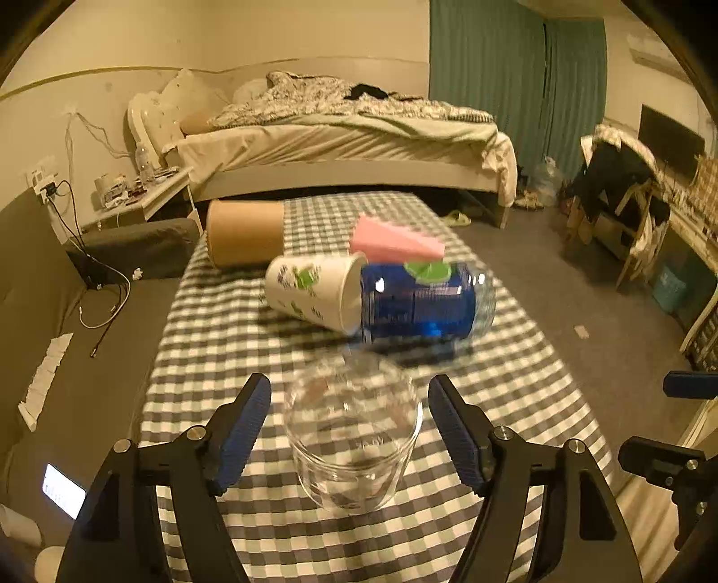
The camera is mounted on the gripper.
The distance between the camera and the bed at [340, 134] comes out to 1.143 m.
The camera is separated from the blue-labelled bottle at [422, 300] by 0.200 m.
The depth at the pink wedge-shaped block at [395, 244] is 0.267 m.
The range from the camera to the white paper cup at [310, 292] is 0.219 m.
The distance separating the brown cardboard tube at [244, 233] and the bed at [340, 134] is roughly 1.146 m.
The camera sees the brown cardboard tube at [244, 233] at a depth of 0.279 m.
